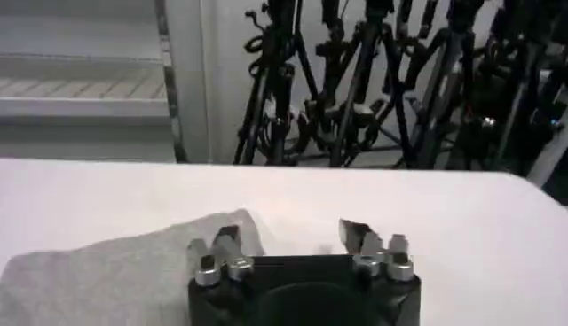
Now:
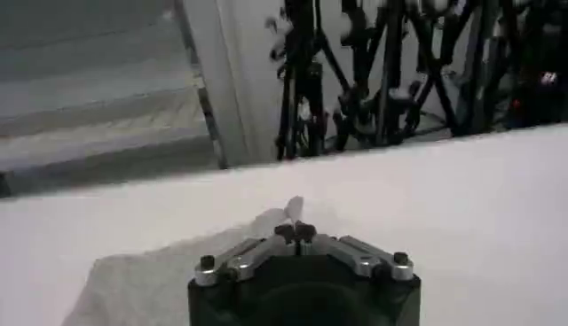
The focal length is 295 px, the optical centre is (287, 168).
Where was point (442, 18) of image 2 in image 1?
[412, 47]
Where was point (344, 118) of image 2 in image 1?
[308, 122]
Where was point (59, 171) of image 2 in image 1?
out of view
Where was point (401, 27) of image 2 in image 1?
[374, 47]
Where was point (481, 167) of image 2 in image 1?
[414, 199]
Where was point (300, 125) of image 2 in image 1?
[264, 121]
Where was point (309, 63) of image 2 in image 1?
[282, 63]
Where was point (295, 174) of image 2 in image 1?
[248, 177]
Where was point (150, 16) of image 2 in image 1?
out of view
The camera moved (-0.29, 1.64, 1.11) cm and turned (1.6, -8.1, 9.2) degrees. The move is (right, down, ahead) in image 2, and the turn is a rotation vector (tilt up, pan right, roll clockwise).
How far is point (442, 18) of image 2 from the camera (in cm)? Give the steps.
In image 1: (412, 47)
Lens distortion: small
Without the rotation = (412, 47) rotated by (-1.6, 8.1, -9.2) degrees = (440, 26)
Parallax in y = 26 − 18 = 8 px, too small to triangulate
Estimated depth ≈ 90.3 cm
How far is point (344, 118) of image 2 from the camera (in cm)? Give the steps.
In image 1: (308, 122)
Lens distortion: small
Without the rotation = (308, 122) rotated by (-1.6, 8.1, -9.2) degrees = (343, 123)
Parallax in y = 123 − 118 = 5 px, too small to triangulate
Estimated depth ≈ 85.7 cm
